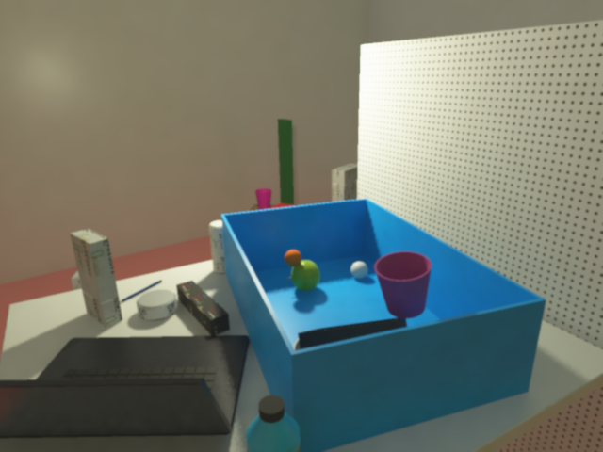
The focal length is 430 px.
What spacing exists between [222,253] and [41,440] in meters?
0.573

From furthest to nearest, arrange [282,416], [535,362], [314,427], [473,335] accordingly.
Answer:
[535,362]
[473,335]
[314,427]
[282,416]

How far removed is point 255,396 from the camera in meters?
0.703

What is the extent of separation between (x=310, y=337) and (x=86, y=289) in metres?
0.530

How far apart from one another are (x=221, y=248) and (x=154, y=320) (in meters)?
0.260

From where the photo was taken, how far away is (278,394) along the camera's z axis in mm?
641

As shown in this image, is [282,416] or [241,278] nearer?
[282,416]

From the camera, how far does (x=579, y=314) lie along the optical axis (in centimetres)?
84.5

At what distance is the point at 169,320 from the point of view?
3.040ft

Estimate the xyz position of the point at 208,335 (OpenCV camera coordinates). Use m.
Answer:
(-0.183, 0.217, 0.849)

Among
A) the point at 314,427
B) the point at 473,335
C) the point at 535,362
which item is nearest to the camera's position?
the point at 314,427

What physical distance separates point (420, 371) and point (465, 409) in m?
0.129

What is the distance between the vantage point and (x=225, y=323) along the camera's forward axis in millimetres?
877

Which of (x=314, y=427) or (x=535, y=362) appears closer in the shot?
(x=314, y=427)

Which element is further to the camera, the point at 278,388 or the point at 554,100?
the point at 554,100

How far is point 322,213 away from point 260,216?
17.0 centimetres

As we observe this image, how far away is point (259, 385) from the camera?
728mm

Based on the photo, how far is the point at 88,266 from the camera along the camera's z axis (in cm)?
87.8

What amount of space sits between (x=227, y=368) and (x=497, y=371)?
0.441 meters

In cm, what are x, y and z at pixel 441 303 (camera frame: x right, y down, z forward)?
(29.1, 16.2, 89.6)

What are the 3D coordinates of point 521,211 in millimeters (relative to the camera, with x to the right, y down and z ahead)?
(468, -31, 916)

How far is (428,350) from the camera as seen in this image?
60.2 centimetres

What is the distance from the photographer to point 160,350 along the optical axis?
0.806 meters
